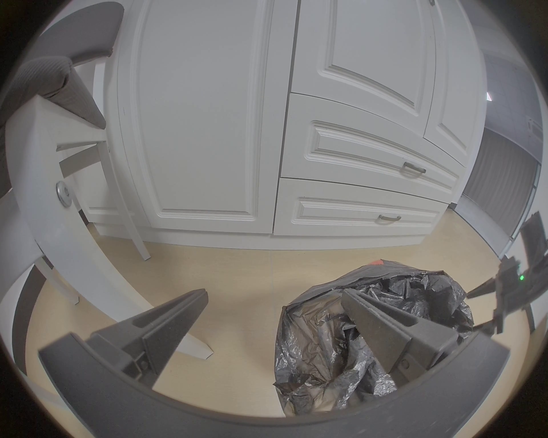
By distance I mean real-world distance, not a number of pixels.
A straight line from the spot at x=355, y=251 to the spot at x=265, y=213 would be 0.386 m long.
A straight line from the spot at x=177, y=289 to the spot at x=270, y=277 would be 0.270 m long.
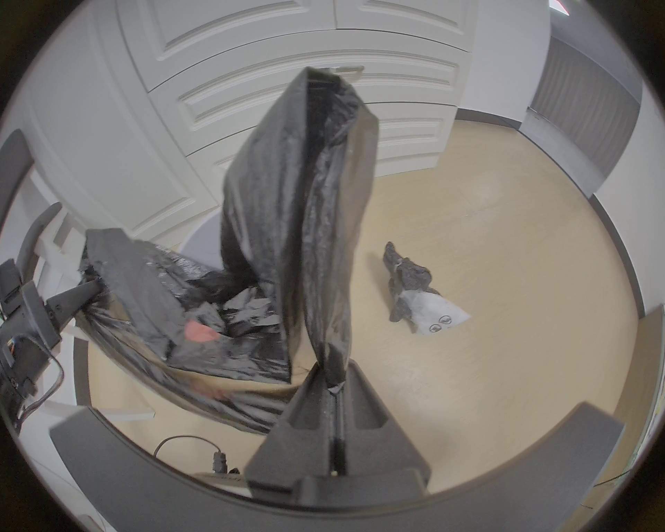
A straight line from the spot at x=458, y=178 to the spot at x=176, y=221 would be 1.023 m long.
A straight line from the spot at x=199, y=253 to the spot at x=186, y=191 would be 0.315 m long.
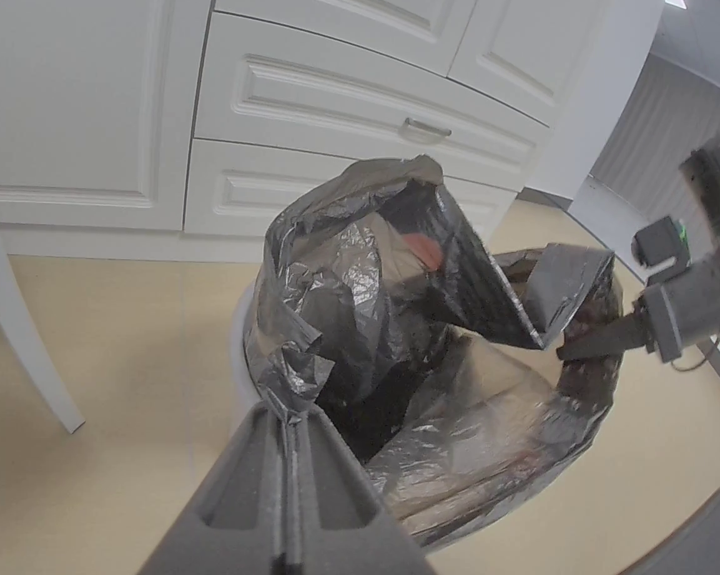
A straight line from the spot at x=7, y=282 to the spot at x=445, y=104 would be 0.650 m long.
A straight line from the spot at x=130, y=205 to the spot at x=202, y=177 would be 0.131 m long.
